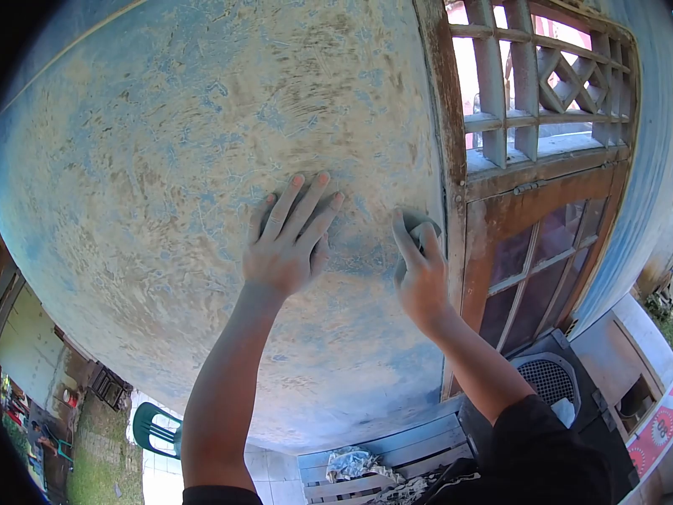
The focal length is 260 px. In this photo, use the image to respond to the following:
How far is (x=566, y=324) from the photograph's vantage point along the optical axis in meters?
0.748

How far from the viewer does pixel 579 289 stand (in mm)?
633

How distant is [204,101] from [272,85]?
0.254 ft

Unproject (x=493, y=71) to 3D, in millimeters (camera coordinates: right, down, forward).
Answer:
(202, -251, 238)

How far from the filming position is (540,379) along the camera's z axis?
58.2 centimetres

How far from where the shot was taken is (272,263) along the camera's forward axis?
1.018 ft

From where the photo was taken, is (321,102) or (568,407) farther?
(568,407)

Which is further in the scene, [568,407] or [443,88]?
[568,407]

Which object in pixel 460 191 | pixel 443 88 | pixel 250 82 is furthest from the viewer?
pixel 460 191

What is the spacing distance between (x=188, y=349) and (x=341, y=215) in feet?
1.407

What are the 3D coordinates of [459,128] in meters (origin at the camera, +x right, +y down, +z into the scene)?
(0.152, -0.162, 0.278)

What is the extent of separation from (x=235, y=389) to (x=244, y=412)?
42 millimetres

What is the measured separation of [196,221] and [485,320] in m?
0.703

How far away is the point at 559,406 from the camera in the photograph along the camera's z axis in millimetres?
469

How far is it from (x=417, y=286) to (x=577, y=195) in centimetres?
43.8

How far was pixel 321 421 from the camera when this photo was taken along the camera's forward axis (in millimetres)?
822

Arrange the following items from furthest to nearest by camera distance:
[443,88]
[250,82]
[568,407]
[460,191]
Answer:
[568,407], [460,191], [443,88], [250,82]

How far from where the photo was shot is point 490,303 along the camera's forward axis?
56.1 centimetres

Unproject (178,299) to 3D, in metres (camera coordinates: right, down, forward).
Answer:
(-0.271, 0.075, 0.375)

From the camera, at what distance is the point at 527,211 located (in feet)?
1.226

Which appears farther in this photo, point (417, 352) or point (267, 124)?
point (417, 352)

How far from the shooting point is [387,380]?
2.204 feet

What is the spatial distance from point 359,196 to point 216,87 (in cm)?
21.9
